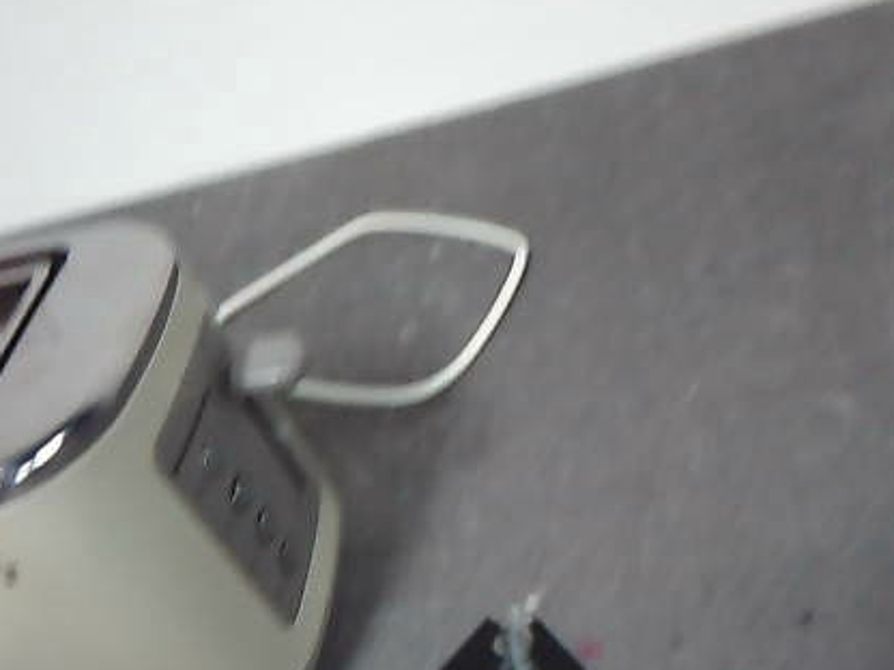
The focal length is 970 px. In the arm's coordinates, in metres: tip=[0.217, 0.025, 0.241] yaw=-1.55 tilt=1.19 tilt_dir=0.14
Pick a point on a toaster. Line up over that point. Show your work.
Toaster: pixel (37, 542)
Going straight down, the gripper lands: below the picture
Offset right in the picture ≈ -0.175 m
Offset up in the picture ≈ 0.114 m
Picture right, in the arm's axes = (cos(yaw), sin(yaw)) = (cos(-1.55), sin(-1.55)) = (0.021, -1.000)
Picture up, in the arm's axes = (-sin(yaw), cos(yaw)) = (1.000, 0.021)
Move = offset right × picture right + offset up × picture up = -0.175 × (0.021, -1.000) + 0.114 × (1.000, 0.021) = (0.110, 0.177) m
Goal = tip + move = (0.217, 0.025) + (0.110, 0.177) = (0.327, 0.202) m
Distance to move = √(0.110² + 0.177²) = 0.208 m
Lined up already (within 0.02 m)? 0.208 ≥ 0.02, so no
